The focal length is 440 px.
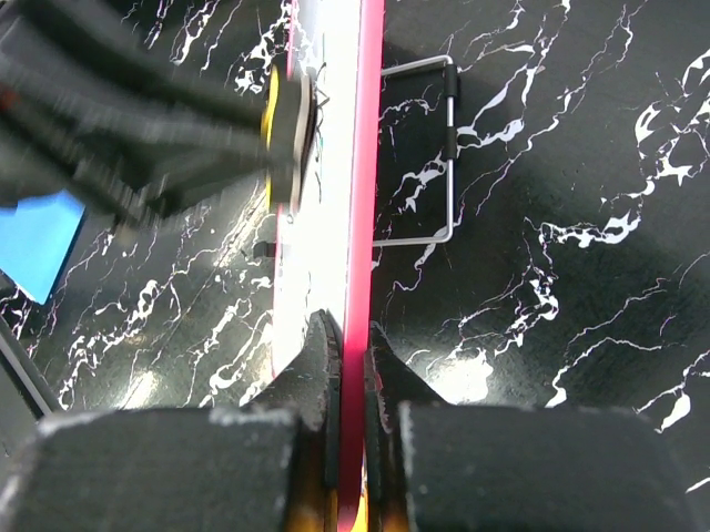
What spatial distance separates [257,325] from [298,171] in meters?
0.22

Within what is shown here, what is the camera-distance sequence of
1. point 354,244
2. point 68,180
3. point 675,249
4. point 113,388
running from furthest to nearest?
point 113,388 → point 675,249 → point 68,180 → point 354,244

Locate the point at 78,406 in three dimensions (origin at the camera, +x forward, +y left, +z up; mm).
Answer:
(498, 326, -157)

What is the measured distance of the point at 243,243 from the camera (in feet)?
1.38

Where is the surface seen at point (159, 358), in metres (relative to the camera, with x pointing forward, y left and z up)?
(0.454, 0.211, -0.092)

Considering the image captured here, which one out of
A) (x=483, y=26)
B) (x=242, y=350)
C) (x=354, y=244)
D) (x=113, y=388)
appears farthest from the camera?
(x=113, y=388)

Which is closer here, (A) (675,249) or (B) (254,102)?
(B) (254,102)

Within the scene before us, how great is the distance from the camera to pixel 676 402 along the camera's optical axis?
0.28 metres

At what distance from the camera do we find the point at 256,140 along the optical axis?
0.677ft

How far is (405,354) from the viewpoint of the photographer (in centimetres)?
35.3

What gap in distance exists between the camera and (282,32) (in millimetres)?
421

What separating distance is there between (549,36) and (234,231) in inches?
12.51

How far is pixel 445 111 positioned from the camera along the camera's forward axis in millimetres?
353

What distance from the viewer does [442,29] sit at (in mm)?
359

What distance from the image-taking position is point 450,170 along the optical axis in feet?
1.14

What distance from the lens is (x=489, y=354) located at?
32.8cm

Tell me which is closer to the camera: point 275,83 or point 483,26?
point 275,83

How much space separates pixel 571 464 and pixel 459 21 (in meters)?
0.39

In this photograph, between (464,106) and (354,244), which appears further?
(464,106)

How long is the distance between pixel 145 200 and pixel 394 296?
8.11 inches

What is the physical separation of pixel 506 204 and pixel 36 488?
0.33 metres

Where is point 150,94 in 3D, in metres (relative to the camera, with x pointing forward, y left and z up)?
(0.212, 0.103, 0.087)

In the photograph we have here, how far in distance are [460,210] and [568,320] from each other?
0.374 ft
